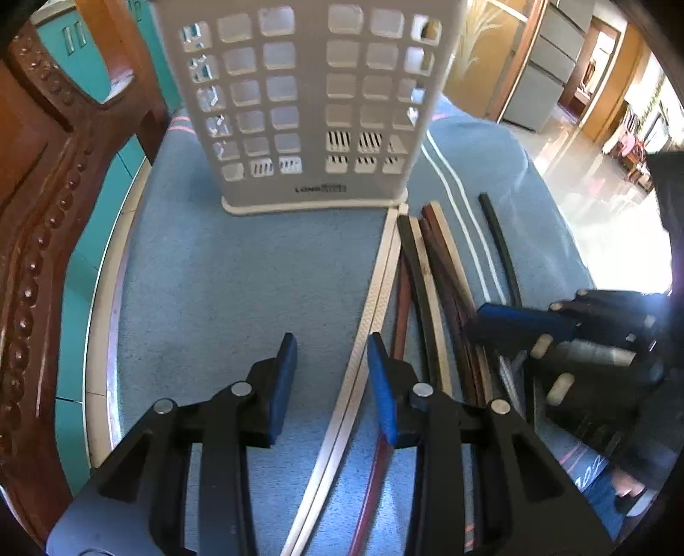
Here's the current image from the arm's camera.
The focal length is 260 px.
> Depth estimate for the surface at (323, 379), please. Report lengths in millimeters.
It's roughly 116mm from the lens.
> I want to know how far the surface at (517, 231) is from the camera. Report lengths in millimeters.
I'd estimate 166mm.
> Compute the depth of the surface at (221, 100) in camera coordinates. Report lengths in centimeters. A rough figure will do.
10cm from the camera.
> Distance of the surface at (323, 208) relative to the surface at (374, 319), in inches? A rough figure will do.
About 3in apart.
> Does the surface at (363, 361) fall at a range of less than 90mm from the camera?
no
